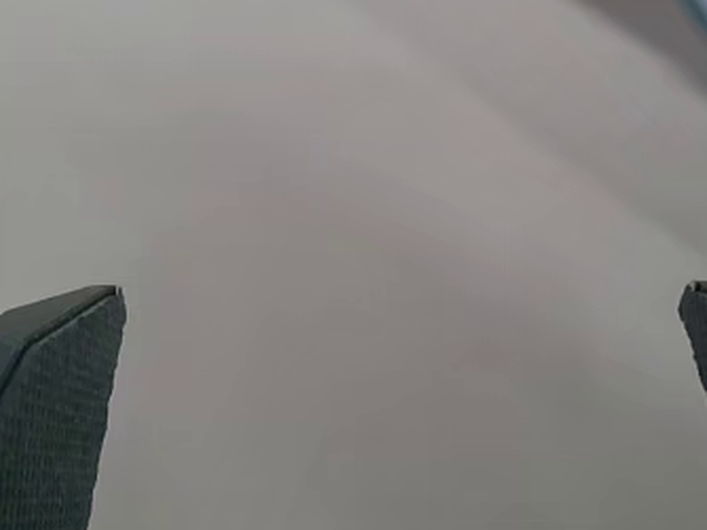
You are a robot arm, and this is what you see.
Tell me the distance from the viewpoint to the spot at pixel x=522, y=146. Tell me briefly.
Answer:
Somewhere near 20 cm.
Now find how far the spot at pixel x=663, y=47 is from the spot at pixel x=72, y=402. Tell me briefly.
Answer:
My estimate is 19 cm.
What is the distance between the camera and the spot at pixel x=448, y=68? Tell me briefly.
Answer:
Somewhere near 21 cm.
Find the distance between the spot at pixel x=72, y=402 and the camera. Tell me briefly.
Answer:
Depth: 8 cm.
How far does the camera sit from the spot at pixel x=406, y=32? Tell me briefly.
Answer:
About 22 cm from the camera.
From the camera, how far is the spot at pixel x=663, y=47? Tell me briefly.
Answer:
It's about 22 cm away.
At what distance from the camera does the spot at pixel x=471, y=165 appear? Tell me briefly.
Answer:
Looks like 19 cm.
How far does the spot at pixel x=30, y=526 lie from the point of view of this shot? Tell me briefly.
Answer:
It's about 7 cm away.
